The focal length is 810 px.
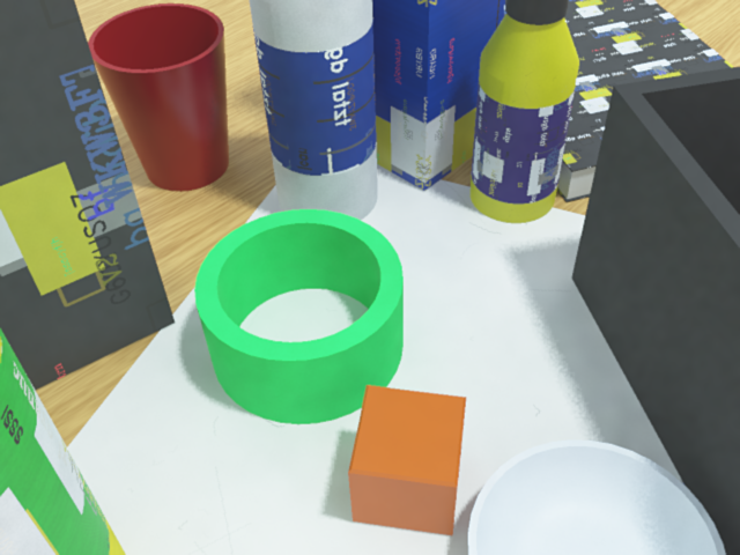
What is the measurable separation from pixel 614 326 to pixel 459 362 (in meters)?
0.077

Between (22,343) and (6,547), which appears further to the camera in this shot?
(22,343)

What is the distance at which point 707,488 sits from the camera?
32.9 centimetres

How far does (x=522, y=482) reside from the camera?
33.3cm

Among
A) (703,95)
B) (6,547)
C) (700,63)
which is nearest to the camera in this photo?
(6,547)

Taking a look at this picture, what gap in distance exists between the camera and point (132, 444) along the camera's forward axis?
370mm

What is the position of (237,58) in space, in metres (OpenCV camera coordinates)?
(-0.098, -0.163, 0.599)

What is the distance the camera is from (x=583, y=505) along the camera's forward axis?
0.337m

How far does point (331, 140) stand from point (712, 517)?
0.251 metres

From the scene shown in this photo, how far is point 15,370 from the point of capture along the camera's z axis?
22.5cm

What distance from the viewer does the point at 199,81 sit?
43.9 cm

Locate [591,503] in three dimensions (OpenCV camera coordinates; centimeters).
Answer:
(9.2, 9.4, 33.7)

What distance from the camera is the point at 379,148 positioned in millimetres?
495

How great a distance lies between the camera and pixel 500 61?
0.402 m

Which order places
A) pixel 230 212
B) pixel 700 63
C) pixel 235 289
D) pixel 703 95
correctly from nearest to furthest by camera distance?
pixel 703 95
pixel 235 289
pixel 230 212
pixel 700 63

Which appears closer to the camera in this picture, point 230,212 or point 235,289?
point 235,289

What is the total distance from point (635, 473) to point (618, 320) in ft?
0.266

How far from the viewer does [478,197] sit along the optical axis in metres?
0.468

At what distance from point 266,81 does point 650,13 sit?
1.046 ft

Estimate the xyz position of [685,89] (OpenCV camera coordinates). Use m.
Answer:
(0.135, -0.081, 0.346)

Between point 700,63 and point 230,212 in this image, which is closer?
point 230,212

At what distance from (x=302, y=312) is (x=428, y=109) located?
0.132 meters

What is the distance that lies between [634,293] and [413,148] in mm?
165
